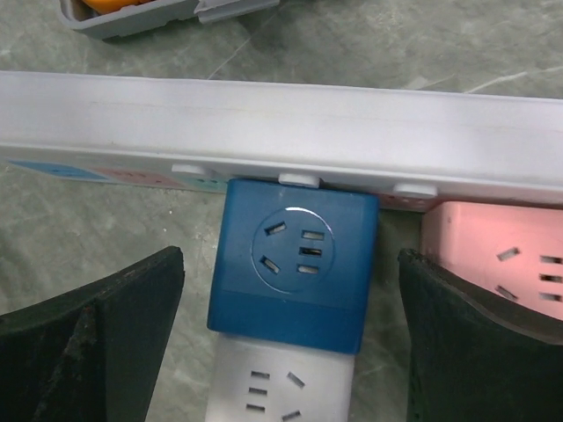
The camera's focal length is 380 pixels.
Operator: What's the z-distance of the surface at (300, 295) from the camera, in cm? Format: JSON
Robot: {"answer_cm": 13.9}
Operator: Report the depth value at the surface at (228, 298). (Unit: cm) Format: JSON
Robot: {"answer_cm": 14.4}
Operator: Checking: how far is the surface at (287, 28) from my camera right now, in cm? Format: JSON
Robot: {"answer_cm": 20.9}
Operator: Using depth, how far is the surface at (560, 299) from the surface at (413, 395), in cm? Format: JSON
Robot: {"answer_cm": 9.3}
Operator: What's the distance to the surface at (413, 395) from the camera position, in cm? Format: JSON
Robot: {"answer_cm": 18.6}
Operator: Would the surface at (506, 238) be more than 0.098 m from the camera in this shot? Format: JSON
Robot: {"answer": true}
